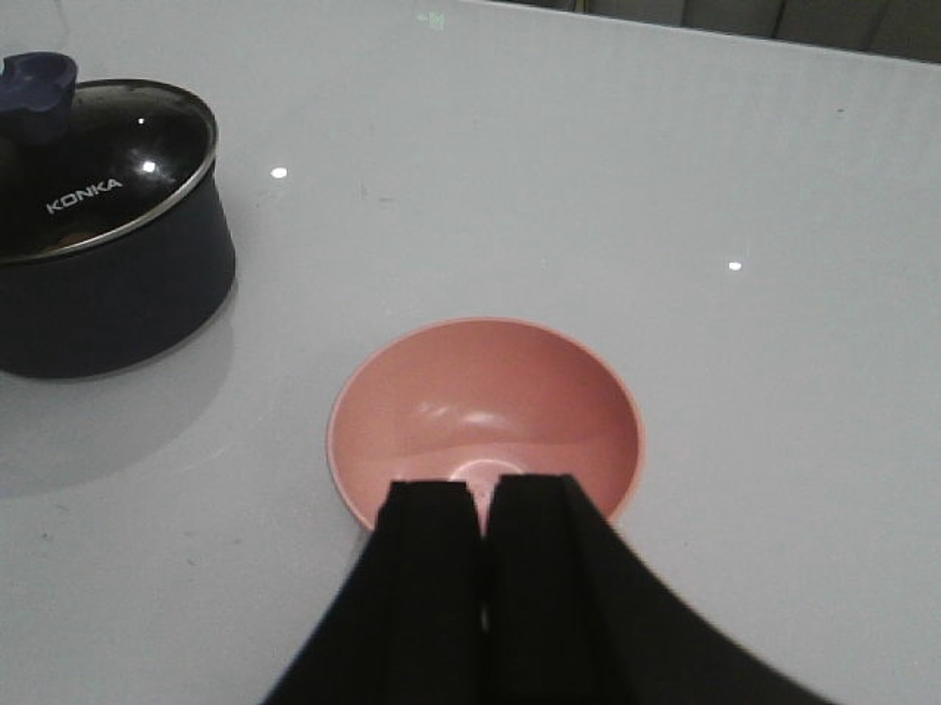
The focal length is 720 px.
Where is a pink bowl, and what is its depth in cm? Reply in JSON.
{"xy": [472, 400], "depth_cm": 39.6}
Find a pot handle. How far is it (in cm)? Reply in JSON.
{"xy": [37, 80], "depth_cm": 38.5}
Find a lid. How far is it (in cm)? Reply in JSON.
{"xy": [103, 160], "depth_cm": 40.2}
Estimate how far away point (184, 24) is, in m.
0.78
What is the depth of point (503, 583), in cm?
9.1
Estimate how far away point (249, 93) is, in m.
0.67
